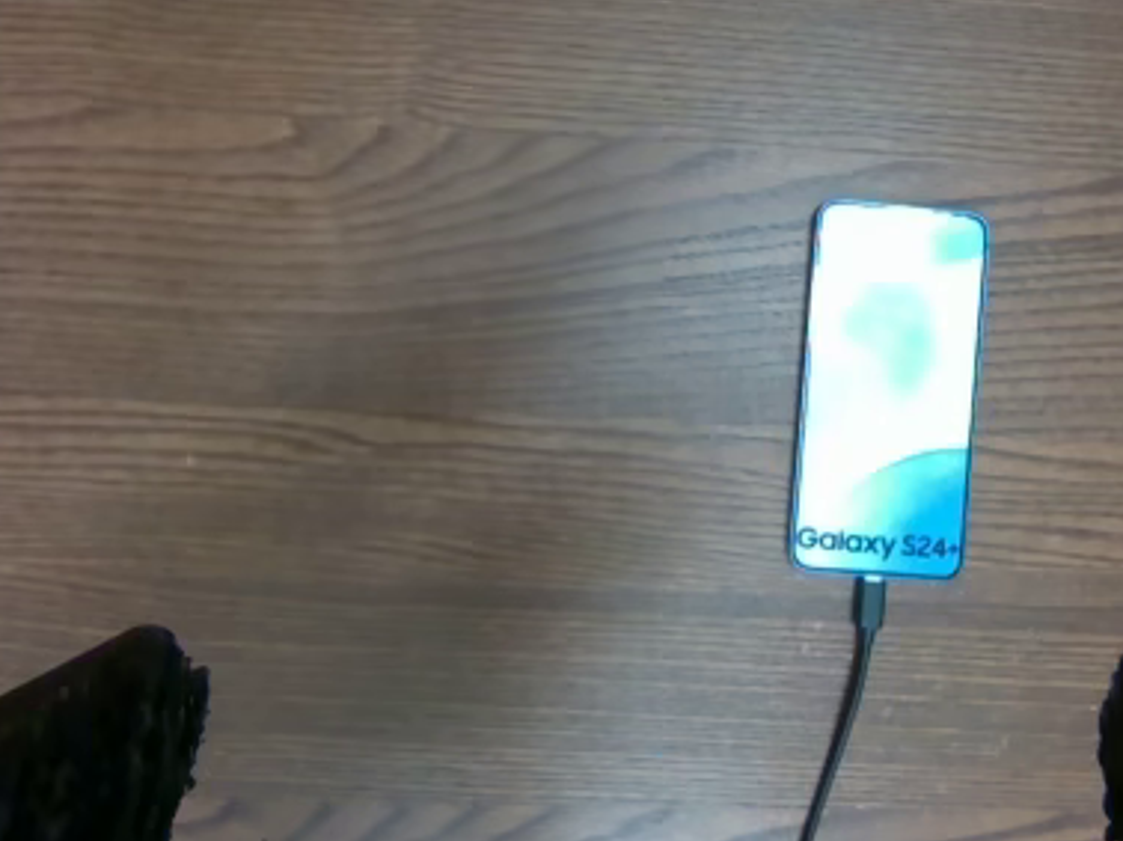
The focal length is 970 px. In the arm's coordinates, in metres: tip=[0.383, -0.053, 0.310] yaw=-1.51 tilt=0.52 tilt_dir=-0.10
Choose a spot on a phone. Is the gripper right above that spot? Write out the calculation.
Phone: at (895, 277)
Spot straight below the gripper: (593, 461)
Gap right in the image ~ 0.128 m
Gap up in the image ~ 0.079 m
Image right, in the arm's axes = (cos(yaw), sin(yaw)) = (cos(-1.51), sin(-1.51)) = (0.061, -0.998)
Image up, in the arm's axes = (-sin(yaw), cos(yaw)) = (0.998, 0.061)
Move = gap right * image right + gap up * image up = 0.128 * (0.061, -0.998) + 0.079 * (0.998, 0.061) = (0.087, -0.123) m
New position = tip + move = (0.383, -0.053) + (0.087, -0.123) = (0.470, -0.176) m
Distance to move = sqrt(0.087**2 + (-0.123)**2) = 0.151 m
Lined up (within 0.02 m)? 0.151 >= 0.02, so no
